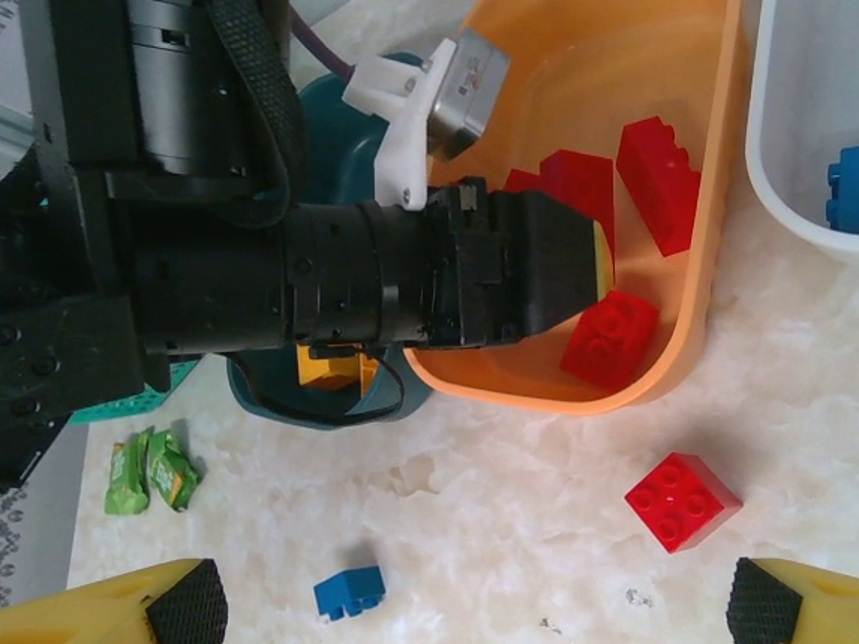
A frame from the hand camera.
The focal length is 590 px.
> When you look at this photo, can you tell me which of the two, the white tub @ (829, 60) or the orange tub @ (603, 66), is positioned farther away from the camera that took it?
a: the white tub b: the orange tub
b
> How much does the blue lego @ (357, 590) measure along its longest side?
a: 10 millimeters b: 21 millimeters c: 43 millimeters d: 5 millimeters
c
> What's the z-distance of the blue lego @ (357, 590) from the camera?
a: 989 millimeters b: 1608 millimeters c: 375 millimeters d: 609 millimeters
c
